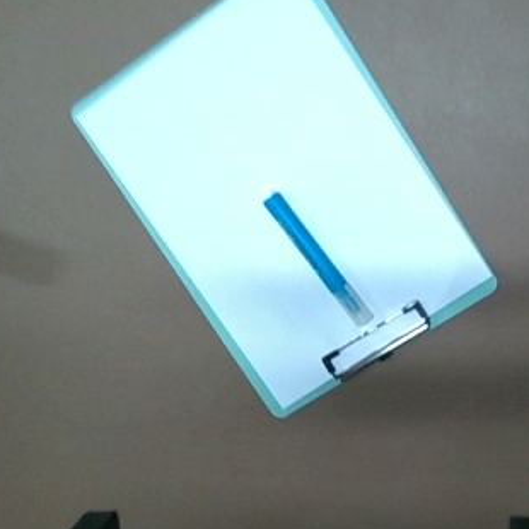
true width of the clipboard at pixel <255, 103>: 22.1 centimetres
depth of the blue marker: 52.5 centimetres
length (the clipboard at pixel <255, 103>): 31.0 centimetres
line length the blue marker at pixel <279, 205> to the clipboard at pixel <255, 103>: 8.4 centimetres
